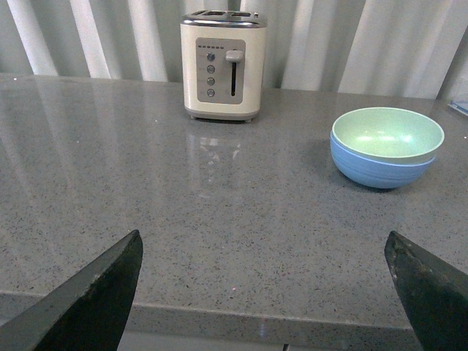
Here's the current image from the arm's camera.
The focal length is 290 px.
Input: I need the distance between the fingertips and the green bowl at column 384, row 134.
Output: 42.9 centimetres
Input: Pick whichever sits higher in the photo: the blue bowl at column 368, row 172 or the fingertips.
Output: the blue bowl at column 368, row 172
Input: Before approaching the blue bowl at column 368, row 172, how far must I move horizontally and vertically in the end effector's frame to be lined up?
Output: right by 16.4 centimetres, down by 10.8 centimetres
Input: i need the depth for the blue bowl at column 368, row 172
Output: 37.2 centimetres
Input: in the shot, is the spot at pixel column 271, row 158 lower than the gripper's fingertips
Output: no
